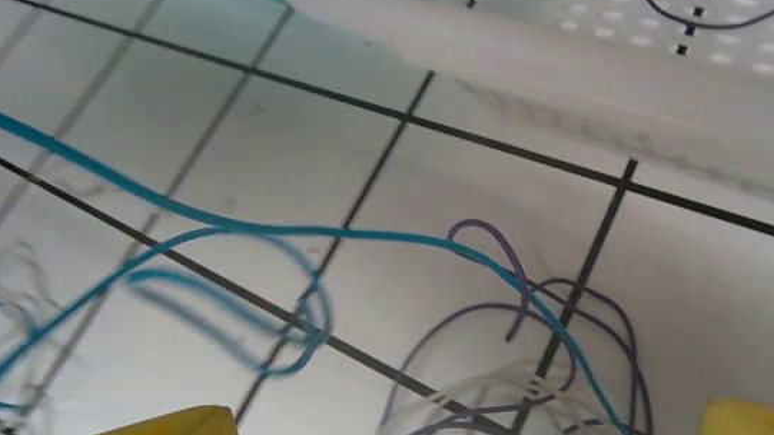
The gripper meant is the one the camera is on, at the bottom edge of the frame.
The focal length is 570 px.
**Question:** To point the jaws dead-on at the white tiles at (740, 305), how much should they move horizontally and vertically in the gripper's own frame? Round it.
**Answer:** You'd move 9 centimeters right and 3 centimeters down.

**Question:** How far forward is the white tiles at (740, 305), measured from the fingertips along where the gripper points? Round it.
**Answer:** Roughly 9 centimeters ahead of the tips.

